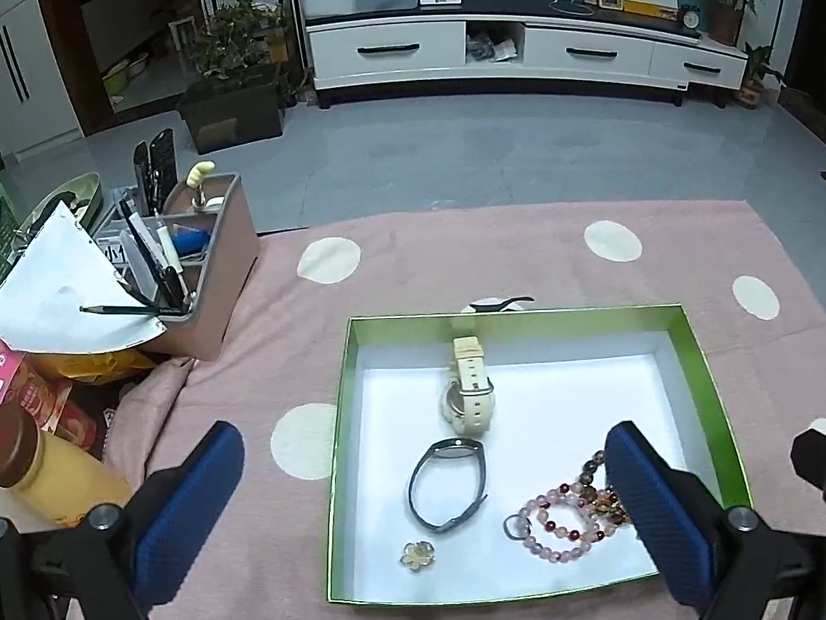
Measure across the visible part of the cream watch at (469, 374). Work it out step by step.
True size ≈ 7.5 cm
Endpoints: (466, 434), (471, 336)
Size in the image = √((471 − 466)² + (434 − 336)²) = 98 px
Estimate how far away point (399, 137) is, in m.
1.523
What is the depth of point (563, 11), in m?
1.490
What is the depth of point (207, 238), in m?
0.415
